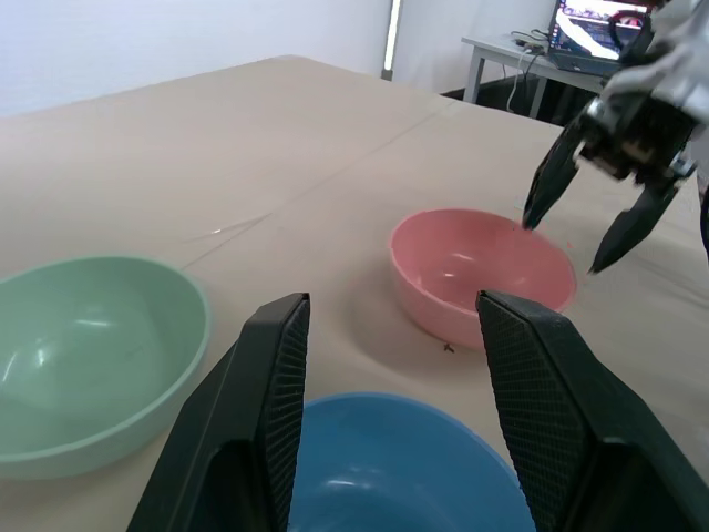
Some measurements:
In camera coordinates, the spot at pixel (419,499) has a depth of 21 cm.
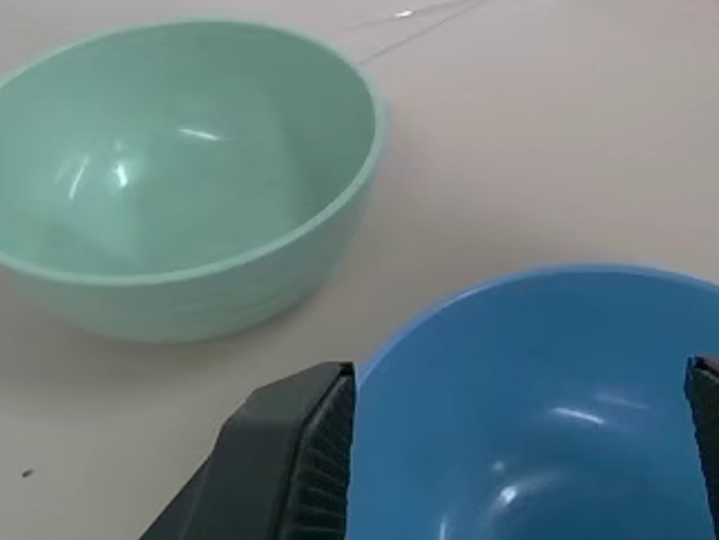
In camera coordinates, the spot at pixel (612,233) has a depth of 30 cm.
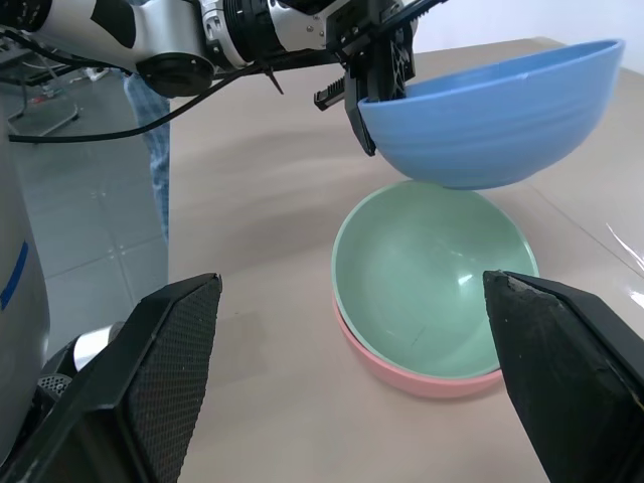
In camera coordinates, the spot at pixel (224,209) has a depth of 43 cm.
